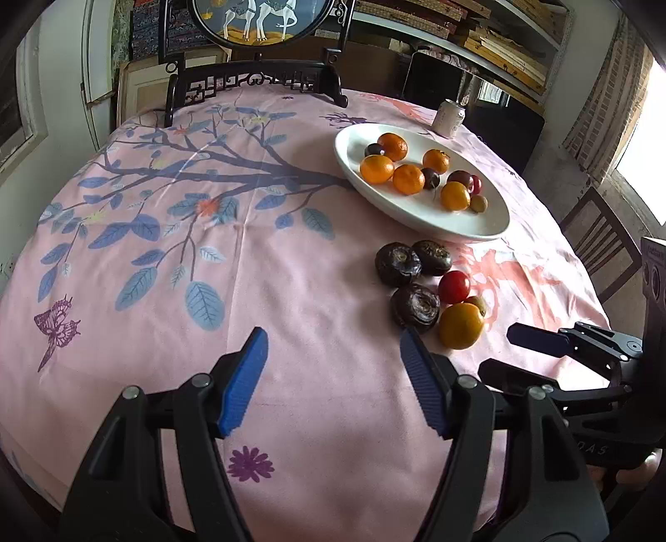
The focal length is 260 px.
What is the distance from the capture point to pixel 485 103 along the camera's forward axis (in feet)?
6.087

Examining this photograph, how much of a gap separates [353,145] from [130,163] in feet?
1.071

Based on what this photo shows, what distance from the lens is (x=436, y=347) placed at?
0.596 feet

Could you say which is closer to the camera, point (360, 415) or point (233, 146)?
point (360, 415)

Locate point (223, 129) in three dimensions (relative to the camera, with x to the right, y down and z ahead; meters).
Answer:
(-0.174, -0.215, 0.340)

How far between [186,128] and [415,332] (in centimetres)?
44.7

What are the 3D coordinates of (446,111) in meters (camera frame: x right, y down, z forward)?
(0.263, -0.355, 0.474)

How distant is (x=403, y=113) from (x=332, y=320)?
60.8 centimetres

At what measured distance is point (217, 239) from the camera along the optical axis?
0.206m

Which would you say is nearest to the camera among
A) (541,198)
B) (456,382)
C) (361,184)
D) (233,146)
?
(456,382)

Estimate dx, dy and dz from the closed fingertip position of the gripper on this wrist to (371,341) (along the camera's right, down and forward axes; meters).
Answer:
(0.028, 0.021, 0.048)

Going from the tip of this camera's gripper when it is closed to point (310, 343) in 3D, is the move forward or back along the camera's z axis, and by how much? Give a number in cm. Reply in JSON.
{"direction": "forward", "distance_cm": 3.8}

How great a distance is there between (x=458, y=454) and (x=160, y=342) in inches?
7.01

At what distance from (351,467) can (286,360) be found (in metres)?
0.082

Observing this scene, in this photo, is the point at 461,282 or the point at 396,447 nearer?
the point at 396,447

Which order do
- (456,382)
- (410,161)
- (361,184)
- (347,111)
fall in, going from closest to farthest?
(456,382), (361,184), (410,161), (347,111)

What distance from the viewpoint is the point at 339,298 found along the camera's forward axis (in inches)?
7.71

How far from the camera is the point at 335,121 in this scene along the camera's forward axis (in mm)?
408

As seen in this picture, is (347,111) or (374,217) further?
(347,111)

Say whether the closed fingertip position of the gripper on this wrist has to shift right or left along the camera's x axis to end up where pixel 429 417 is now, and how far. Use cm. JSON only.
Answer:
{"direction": "right", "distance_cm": 3.5}

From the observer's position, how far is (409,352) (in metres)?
0.110

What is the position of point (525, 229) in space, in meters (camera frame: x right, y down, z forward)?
(0.318, -0.058, 0.332)

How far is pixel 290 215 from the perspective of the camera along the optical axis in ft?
0.792

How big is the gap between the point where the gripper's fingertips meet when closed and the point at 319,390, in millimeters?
49

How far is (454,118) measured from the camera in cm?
47.4

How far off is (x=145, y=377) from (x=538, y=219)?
59.3 centimetres

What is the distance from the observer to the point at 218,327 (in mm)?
160
